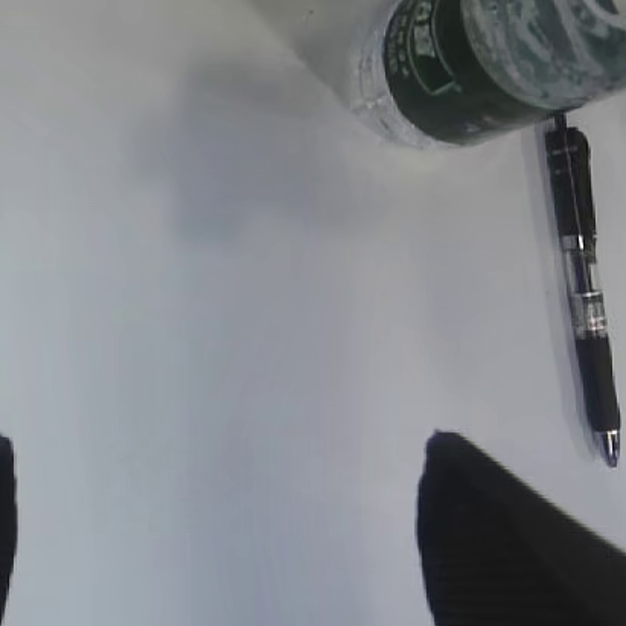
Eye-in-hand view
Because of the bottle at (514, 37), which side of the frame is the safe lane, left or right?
left

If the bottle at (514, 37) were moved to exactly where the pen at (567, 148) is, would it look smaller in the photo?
yes

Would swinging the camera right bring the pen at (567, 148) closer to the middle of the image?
yes

